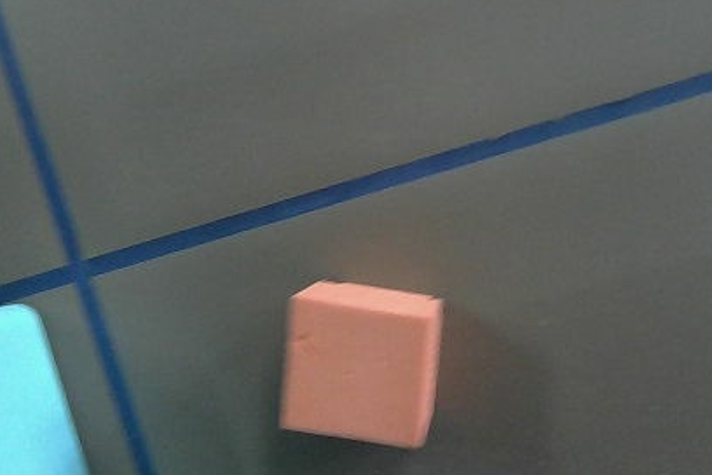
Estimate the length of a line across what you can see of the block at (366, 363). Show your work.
Physical span ≈ 6.8 cm
Edges: (285, 357), (437, 370)
Apparent span = √((437 − 285)² + (370 − 357)²) = 153 px
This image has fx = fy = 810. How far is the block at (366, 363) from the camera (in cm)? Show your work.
Depth = focal length × physical span ÷ apparent span = 810 × 6.8 ÷ 153 = 36.0 cm
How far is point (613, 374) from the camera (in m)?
0.41
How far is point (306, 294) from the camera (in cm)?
36.9
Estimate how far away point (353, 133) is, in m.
0.42
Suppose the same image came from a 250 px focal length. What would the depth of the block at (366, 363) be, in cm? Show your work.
Depth = focal length × physical span ÷ apparent span = 250 × 6.8 ÷ 153 = 11.1 cm
